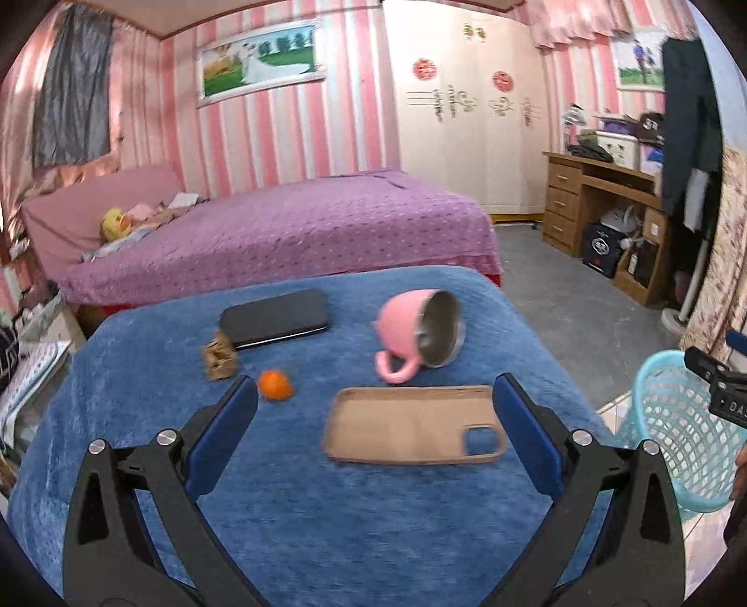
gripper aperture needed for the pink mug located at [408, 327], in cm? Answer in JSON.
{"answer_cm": 9.2}
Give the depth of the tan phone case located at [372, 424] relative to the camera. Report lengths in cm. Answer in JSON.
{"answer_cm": 23.1}
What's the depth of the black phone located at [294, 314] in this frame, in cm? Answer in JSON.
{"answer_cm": 36.3}
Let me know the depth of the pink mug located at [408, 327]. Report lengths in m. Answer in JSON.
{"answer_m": 0.261}
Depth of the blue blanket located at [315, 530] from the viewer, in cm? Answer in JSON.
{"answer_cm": 14.9}
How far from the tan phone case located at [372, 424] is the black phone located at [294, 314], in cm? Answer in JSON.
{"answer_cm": 18.7}
